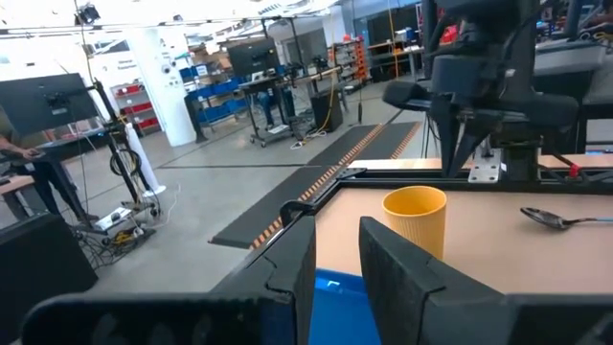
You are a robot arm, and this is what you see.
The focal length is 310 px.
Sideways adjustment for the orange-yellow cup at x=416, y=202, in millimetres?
Right: 141 mm.
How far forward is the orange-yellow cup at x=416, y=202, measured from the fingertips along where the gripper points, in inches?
Approximately 12.0 in.
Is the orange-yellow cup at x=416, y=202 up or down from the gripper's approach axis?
Down.
